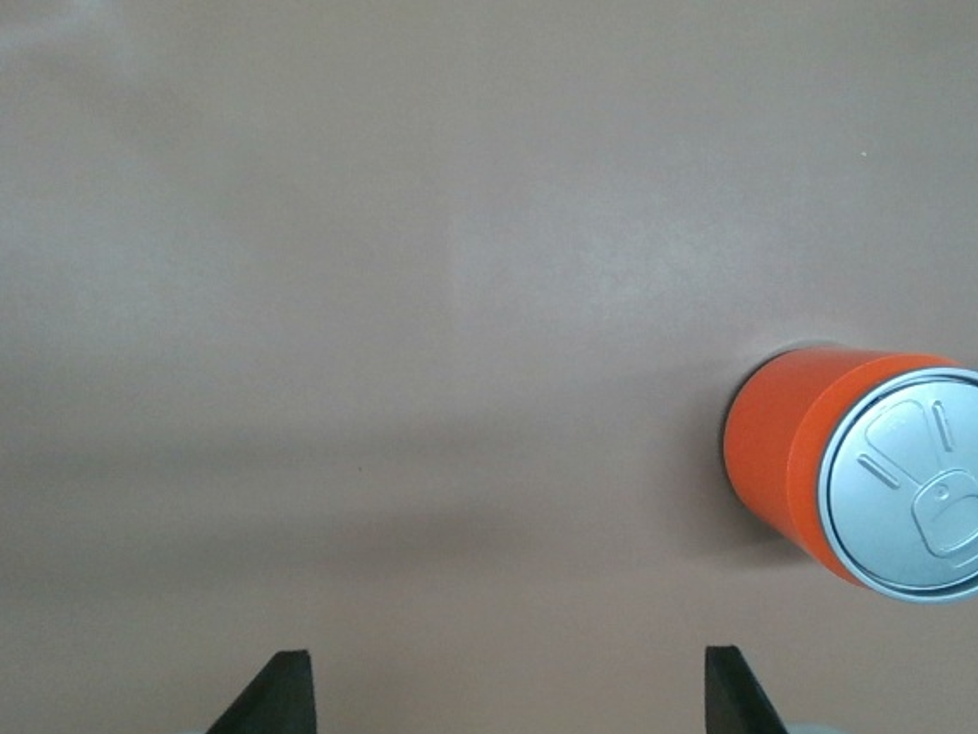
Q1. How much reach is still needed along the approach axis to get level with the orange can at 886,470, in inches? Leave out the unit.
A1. 11.5

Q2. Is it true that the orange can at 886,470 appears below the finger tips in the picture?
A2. no

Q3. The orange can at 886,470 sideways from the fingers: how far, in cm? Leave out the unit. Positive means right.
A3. +24.3

